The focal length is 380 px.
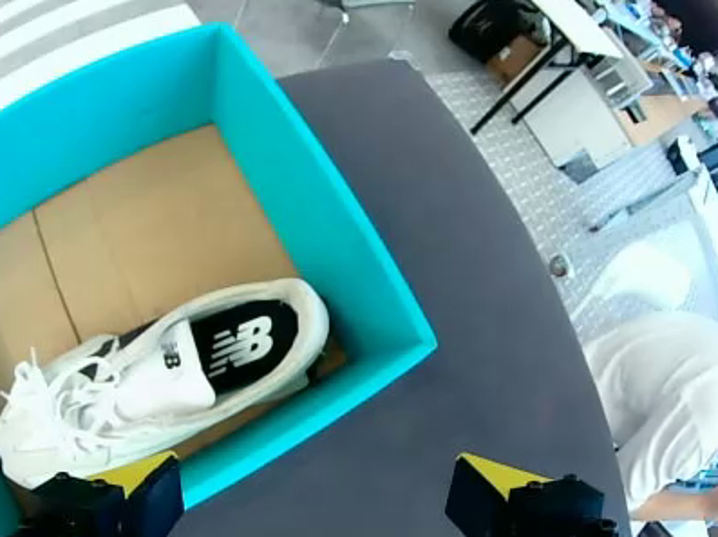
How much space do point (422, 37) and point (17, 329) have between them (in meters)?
2.201

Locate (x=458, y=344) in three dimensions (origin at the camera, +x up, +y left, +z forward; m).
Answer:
(-0.079, -0.108, 0.395)

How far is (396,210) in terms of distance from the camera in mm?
421

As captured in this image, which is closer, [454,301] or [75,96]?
[75,96]

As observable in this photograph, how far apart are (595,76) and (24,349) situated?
215.4 centimetres

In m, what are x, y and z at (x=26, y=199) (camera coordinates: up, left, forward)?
(0.080, 0.308, 0.255)

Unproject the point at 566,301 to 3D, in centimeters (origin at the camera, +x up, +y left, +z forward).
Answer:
(-12.0, -97.7, 159.4)

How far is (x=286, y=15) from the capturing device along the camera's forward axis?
154.7 centimetres

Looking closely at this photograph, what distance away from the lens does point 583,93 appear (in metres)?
1.525

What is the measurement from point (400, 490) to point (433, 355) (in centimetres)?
14.2

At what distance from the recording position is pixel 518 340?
16.90 inches

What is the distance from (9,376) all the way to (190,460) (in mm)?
195

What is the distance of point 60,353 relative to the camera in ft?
0.822

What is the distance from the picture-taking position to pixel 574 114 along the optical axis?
5.353ft

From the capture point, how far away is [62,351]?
0.252 metres

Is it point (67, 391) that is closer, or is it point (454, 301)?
point (67, 391)

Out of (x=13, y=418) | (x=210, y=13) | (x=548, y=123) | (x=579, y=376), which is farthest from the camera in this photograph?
(x=548, y=123)

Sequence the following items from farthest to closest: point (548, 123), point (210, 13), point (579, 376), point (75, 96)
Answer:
point (548, 123) > point (210, 13) > point (579, 376) > point (75, 96)

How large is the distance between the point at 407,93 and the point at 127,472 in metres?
0.532

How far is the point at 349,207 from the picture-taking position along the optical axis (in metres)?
0.235

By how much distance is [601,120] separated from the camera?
4.971 feet

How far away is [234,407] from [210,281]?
142 mm

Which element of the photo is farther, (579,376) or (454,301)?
(579,376)
